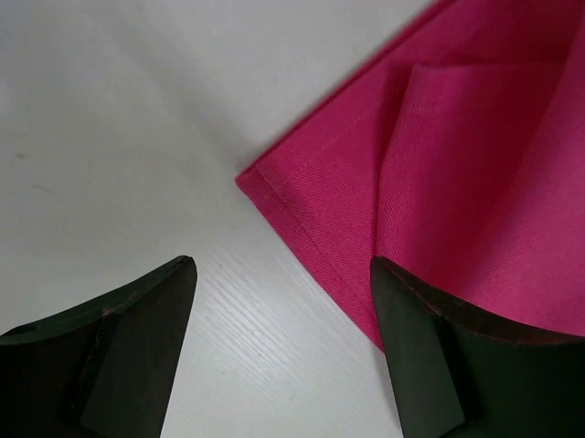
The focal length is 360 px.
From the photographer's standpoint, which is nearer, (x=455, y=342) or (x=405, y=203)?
(x=455, y=342)

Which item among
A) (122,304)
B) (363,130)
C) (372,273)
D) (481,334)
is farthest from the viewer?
(363,130)

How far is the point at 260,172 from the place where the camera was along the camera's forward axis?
17.9cm

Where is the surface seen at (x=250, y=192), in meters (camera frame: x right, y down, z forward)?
(-0.022, -0.016, 0.182)

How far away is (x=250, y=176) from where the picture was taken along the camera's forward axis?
179 mm

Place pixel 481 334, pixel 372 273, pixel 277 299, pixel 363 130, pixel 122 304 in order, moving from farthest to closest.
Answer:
pixel 277 299
pixel 363 130
pixel 372 273
pixel 122 304
pixel 481 334

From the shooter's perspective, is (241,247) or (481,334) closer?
(481,334)

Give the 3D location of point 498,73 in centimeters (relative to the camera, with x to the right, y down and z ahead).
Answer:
(9.9, -7.4, 17.3)

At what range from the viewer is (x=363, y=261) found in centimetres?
20.0

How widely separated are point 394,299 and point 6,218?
187 millimetres

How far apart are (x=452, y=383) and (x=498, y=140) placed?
0.499ft

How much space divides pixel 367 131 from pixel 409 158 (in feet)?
0.083

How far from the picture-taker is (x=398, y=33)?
0.168m

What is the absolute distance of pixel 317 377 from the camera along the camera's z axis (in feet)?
0.746

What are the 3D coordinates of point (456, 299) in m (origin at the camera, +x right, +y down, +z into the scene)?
(0.043, 0.020, 0.095)

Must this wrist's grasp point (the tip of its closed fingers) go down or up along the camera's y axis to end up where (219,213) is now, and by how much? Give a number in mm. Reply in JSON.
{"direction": "up", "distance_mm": 22}

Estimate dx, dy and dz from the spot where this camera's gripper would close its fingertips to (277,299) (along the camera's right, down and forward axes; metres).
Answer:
(-0.004, 0.027, 0.056)

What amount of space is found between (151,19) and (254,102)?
5.6cm

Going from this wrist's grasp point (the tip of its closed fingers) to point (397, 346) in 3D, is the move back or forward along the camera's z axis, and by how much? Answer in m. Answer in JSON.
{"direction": "back", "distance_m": 0.040}

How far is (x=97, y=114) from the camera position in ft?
0.541

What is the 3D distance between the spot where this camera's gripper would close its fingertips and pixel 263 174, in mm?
52

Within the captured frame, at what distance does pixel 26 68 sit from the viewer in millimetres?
157

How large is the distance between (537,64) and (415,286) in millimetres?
144

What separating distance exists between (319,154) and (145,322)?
11.4 cm

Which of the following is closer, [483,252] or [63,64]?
[63,64]

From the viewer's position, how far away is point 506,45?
0.564 feet

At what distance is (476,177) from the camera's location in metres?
0.187
